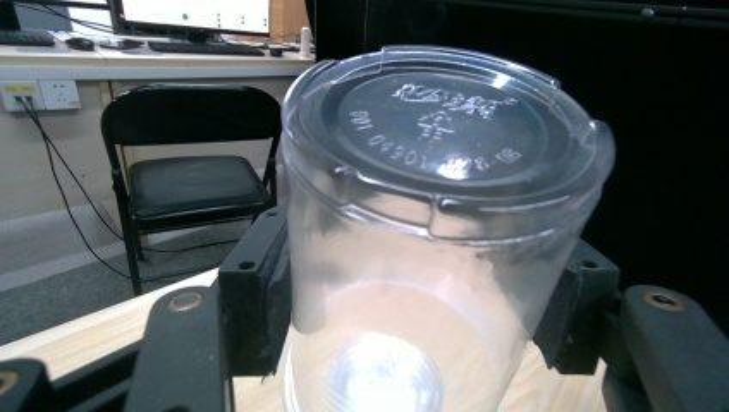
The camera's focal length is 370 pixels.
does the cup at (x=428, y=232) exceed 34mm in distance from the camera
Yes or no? yes
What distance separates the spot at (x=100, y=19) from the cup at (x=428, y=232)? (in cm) 189.1cm
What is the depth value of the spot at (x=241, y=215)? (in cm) 111.1cm
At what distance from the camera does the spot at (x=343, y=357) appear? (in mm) 74mm
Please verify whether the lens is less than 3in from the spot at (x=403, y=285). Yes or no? yes
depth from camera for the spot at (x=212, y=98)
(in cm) 91.3cm
